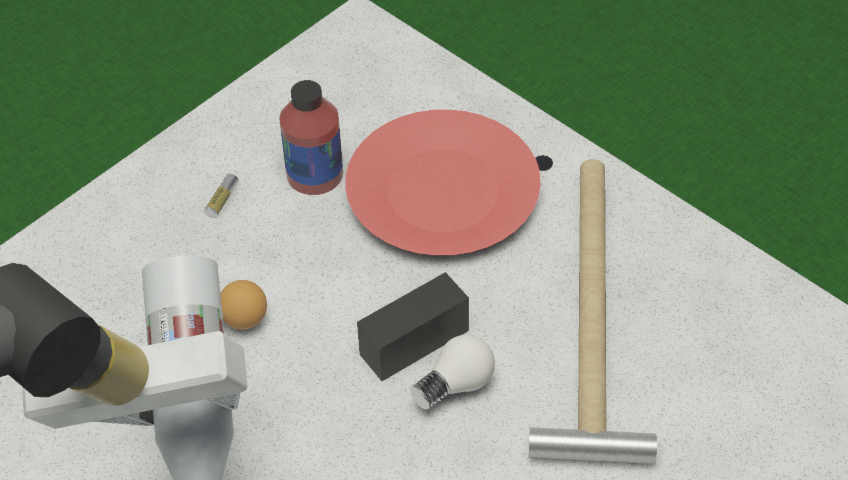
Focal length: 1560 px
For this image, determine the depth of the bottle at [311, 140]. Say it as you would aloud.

five feet

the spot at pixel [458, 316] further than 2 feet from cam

yes

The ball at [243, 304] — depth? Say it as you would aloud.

five feet

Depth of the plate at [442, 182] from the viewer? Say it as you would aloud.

five feet

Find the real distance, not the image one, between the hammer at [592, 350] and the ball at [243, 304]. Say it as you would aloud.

one foot

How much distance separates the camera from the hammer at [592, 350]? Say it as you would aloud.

five feet

